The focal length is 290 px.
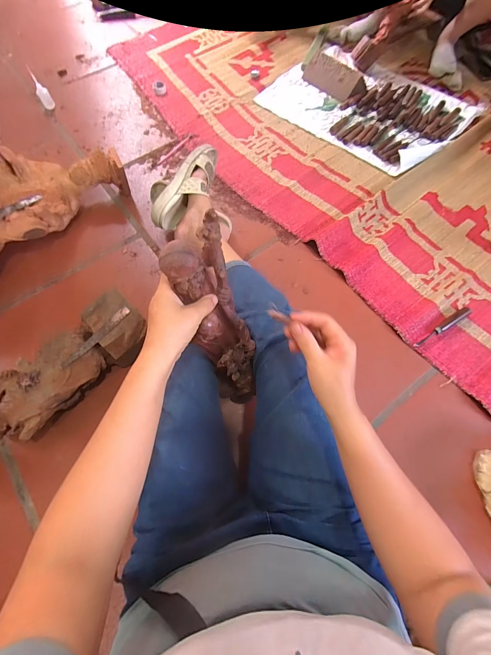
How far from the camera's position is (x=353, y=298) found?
737 mm

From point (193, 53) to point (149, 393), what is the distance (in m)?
1.407

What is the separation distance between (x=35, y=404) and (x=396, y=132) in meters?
1.263

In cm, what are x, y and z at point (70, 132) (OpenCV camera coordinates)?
(-58.1, -64.8, 97.2)

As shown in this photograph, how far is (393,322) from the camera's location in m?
0.722

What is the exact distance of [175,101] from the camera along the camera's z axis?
1.029 m

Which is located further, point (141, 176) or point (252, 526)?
point (141, 176)

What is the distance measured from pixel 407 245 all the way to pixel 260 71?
879 millimetres

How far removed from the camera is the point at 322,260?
78.8 cm

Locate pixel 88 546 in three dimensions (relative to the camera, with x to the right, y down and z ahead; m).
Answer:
(-0.134, 0.186, 0.249)

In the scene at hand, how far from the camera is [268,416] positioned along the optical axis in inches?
17.88

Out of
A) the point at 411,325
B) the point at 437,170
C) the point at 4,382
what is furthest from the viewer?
the point at 437,170

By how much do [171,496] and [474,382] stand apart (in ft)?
2.226

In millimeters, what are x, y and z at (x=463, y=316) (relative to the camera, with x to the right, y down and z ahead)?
(532, -26, 714)

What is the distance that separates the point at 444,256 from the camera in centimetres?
80.3

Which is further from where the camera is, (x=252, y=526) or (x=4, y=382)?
(x=4, y=382)

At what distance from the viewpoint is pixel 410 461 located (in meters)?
0.616

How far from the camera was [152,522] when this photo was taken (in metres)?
0.388

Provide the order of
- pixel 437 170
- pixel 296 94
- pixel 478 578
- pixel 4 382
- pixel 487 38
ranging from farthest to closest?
pixel 487 38 > pixel 296 94 > pixel 437 170 > pixel 4 382 > pixel 478 578

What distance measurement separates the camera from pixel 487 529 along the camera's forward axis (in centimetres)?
56.1

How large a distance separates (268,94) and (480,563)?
1405 mm

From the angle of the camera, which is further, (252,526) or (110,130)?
(110,130)

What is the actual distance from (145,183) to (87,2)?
1.065 meters
